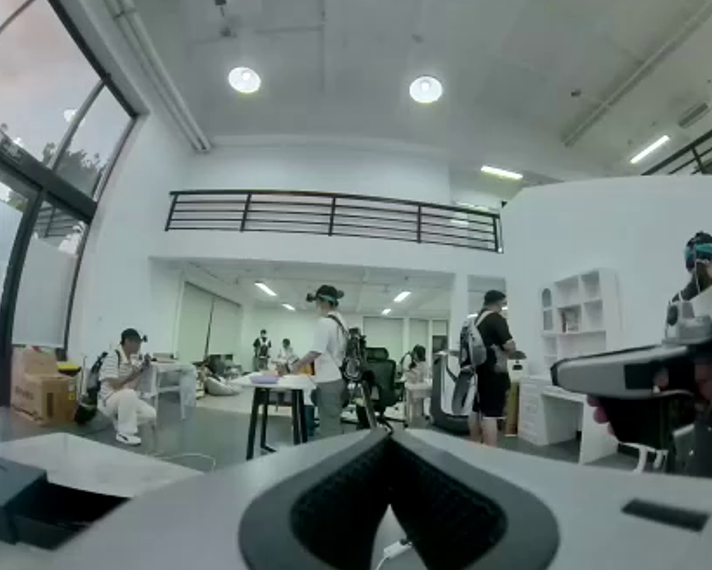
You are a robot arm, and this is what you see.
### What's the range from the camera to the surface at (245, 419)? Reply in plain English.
That's 3.52 meters.

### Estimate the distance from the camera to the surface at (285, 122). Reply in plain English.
The surface at (285, 122) sits about 4.76 meters away.

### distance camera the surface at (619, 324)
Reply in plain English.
I'd say 1.92 meters.

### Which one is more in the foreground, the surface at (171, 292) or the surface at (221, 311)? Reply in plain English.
Looks like the surface at (171, 292).

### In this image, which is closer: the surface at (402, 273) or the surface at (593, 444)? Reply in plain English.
the surface at (593, 444)

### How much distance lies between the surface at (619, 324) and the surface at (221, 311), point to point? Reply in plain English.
About 8.03 meters, straight-line.

